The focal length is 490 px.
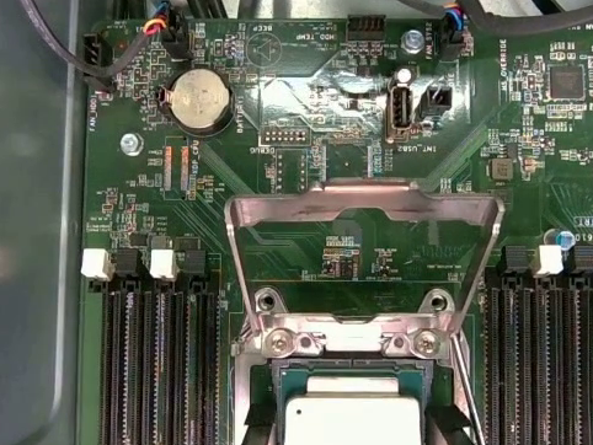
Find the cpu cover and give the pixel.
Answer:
(361, 194)

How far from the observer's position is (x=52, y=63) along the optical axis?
0.155m

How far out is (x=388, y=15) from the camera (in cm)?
17.8

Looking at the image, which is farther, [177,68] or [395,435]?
[177,68]

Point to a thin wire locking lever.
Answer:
(466, 398)

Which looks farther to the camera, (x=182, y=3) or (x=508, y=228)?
(x=182, y=3)

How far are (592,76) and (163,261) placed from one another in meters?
0.153

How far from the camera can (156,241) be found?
0.164 metres

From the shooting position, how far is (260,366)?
15.7cm

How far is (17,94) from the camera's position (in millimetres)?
139

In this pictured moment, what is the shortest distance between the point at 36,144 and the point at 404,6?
0.433 feet

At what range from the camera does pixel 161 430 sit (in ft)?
0.517

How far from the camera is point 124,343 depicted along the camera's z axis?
0.522 feet

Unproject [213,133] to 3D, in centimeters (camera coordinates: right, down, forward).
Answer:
(-2.8, -3.0, 16.5)

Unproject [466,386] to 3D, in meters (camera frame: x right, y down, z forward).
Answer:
(0.051, 0.049, 0.141)

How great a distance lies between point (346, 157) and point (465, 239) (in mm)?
48

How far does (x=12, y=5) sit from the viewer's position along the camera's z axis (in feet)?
0.448

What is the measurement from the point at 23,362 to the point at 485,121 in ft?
0.524
